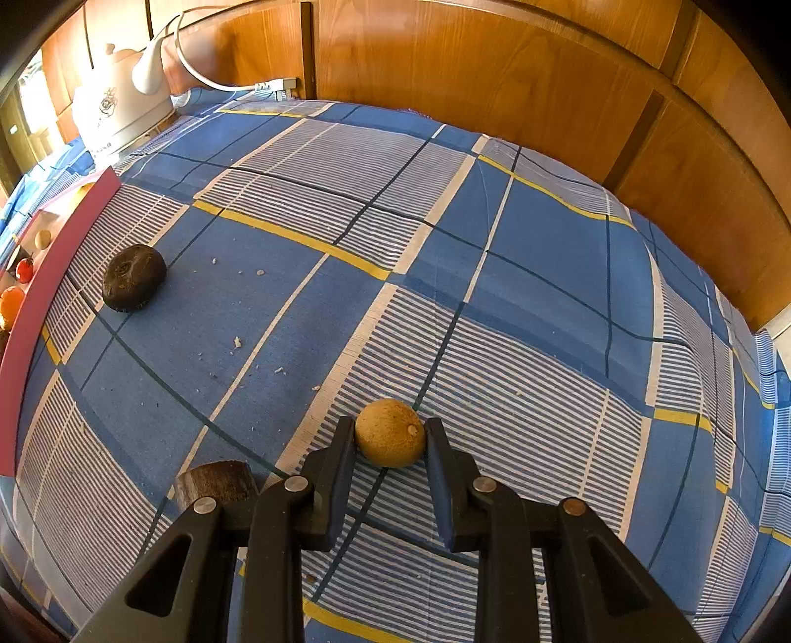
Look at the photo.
Q1. Which one is deeper in the image, the blue plaid-clothed counter located at [544, 277] or the small round fruit located at [391, 433]?
A1. blue plaid-clothed counter

Q2. Does the small round fruit located at [391, 433] measure less than 0.013 m from side to side?
A2. No.

Q3. Kindly provide the distance between the small round fruit located at [391, 433] and the blue plaid-clothed counter located at [544, 277]. (Unit: m) Number only.
A3. 0.134

